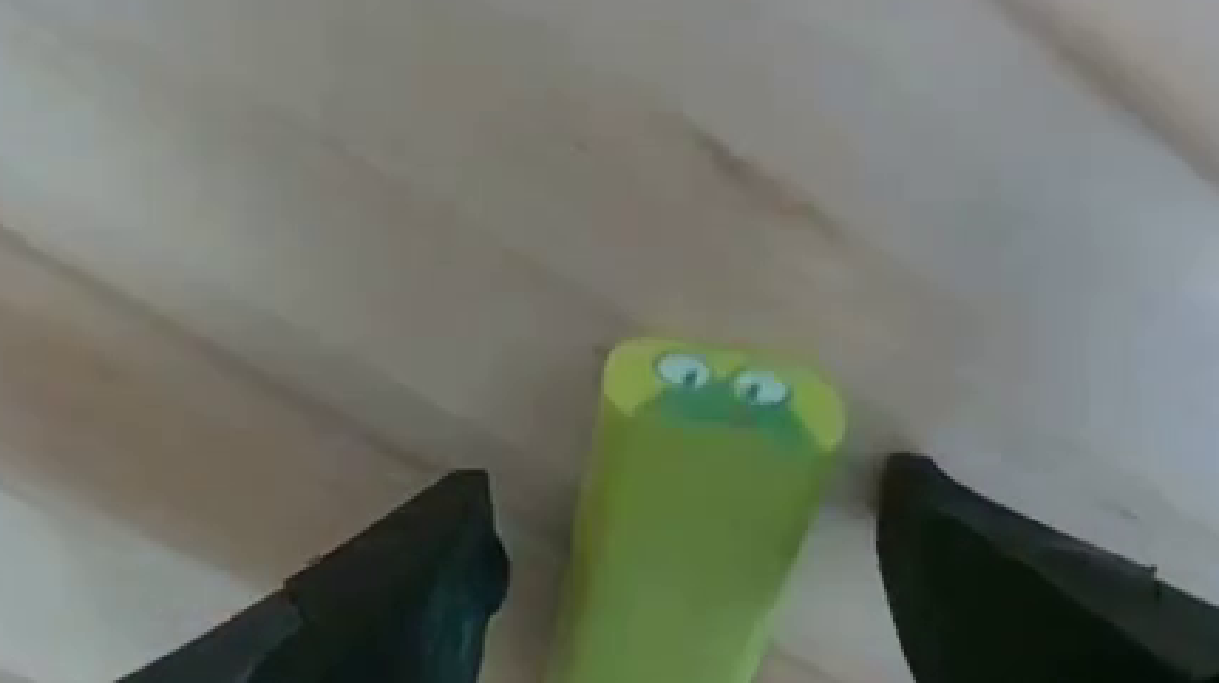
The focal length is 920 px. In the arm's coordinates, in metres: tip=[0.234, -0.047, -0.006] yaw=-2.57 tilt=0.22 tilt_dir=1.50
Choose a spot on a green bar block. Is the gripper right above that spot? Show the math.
Green bar block: at (721, 420)
Where the gripper would land: (699, 506)
Offset right in the picture ≈ 0.002 m
Offset up in the picture ≈ 0.018 m
Picture right, in the arm's axes = (cos(yaw), sin(yaw)) = (cos(-2.57), sin(-2.57)) = (-0.841, -0.541)
Picture up, in the arm's axes = (-sin(yaw), cos(yaw)) = (0.541, -0.841)
Move = offset right × picture right + offset up × picture up = 0.002 × (-0.841, -0.541) + 0.018 × (0.541, -0.841) = (0.008, -0.016) m
Goal = tip + move = (0.234, -0.047) + (0.008, -0.016) = (0.242, -0.063) m
Distance to move = √(0.008² + (-0.016)²) = 0.018 m
Lined up (within 0.02 m)? 0.018 < 0.02, so yes
